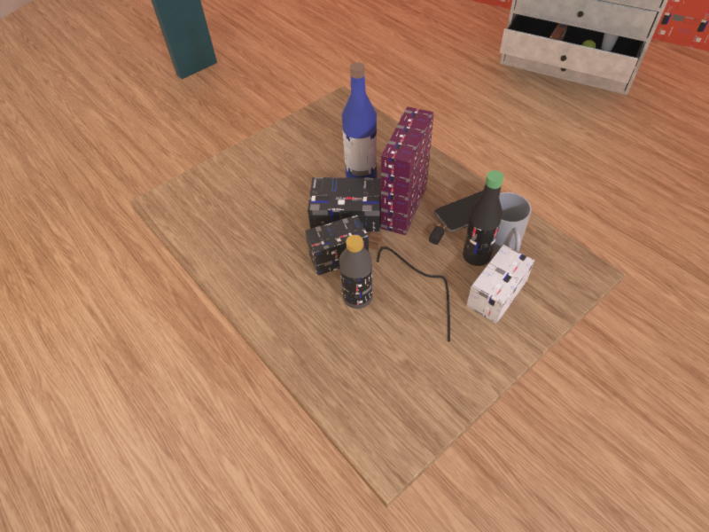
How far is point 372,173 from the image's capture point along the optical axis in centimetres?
126.2

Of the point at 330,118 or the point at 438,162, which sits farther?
the point at 330,118

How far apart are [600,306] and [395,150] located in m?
1.27

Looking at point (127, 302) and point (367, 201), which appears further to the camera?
point (127, 302)

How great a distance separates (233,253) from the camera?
1.18 m

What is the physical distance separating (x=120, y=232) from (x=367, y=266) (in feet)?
5.30

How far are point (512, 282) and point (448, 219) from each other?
0.813ft

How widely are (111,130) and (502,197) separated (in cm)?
221.9

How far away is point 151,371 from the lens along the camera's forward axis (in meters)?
1.85

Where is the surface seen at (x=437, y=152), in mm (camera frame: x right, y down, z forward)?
(210, -289, 1352)

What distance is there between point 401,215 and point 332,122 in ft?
1.43

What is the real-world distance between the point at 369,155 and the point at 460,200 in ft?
0.77

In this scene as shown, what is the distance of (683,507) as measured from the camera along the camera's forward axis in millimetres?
1522

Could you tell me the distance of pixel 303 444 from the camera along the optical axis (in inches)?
65.81

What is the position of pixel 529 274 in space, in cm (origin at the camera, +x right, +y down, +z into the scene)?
(36.6, 1.8, 111.3)

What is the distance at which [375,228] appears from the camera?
1.19 m

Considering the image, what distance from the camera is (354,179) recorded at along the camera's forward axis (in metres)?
1.21

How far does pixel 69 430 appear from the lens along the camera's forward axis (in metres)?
1.73

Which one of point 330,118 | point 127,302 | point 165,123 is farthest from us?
point 165,123

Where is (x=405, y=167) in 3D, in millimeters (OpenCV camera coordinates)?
(99, -191, 1031)

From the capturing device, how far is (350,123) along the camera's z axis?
113.9cm

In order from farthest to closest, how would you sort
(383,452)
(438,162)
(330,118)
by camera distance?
(330,118) → (438,162) → (383,452)

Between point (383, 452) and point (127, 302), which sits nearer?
point (383, 452)
